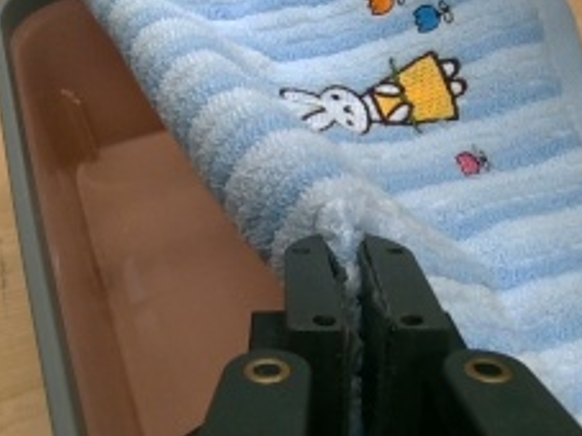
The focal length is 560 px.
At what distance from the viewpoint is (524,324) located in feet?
0.450

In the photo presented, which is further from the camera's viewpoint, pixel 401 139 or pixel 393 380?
pixel 401 139

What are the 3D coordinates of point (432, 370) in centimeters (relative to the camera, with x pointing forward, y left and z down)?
(7.7, -2.0, 2.1)

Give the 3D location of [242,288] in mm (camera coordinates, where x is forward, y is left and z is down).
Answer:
(238, 21, 31)

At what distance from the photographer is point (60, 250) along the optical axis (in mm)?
159

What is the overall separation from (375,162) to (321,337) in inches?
3.93

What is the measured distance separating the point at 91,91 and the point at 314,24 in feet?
0.426

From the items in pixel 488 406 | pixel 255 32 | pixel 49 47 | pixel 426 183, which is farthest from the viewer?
pixel 49 47

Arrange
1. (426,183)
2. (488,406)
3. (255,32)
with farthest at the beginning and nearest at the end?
(255,32) > (426,183) > (488,406)

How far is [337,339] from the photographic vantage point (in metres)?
0.077

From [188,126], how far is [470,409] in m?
0.099

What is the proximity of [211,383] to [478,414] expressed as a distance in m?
0.162

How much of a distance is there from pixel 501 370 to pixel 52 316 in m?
0.099

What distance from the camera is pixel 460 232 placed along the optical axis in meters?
0.156

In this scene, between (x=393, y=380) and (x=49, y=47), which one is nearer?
(x=393, y=380)

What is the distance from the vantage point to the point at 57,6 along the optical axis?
0.238 metres

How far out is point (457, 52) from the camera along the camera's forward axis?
0.585 feet

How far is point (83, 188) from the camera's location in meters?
0.271

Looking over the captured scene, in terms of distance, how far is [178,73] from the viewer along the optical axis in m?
0.145

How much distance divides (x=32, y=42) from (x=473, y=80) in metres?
0.174

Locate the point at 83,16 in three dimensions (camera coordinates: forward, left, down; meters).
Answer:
(0.247, 0.091, -0.088)

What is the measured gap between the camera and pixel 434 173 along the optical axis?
16.6cm

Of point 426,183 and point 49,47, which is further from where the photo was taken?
point 49,47
